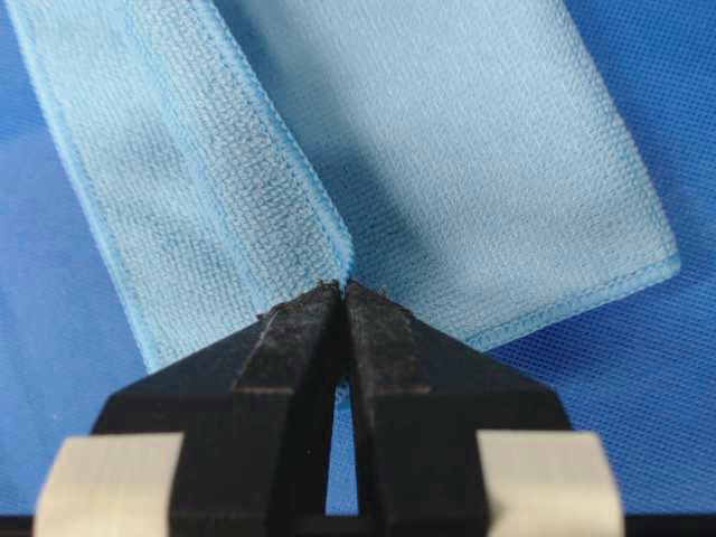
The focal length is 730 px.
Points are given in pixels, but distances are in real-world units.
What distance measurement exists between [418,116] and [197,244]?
6.6 centimetres

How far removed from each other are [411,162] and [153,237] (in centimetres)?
6.9

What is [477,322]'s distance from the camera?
7.25 inches

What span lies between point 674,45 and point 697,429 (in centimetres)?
9.6

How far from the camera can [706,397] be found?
17.7cm

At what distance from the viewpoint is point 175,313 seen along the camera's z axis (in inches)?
7.23

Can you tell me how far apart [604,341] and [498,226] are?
0.129ft

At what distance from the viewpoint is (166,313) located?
18.4 centimetres

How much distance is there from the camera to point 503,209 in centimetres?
18.7

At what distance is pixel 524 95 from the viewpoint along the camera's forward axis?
0.594ft

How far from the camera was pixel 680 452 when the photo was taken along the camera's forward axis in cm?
17.7

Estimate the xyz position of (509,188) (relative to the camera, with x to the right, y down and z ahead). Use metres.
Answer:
(0.040, -0.023, 0.187)

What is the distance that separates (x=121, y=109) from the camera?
189mm

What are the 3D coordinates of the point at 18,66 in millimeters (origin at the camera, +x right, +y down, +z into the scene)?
(-103, -66, 224)

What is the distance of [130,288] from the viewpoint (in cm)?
18.6

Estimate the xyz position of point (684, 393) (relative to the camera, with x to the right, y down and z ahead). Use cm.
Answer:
(8.1, 2.8, 17.8)

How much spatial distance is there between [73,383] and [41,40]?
9.6 cm
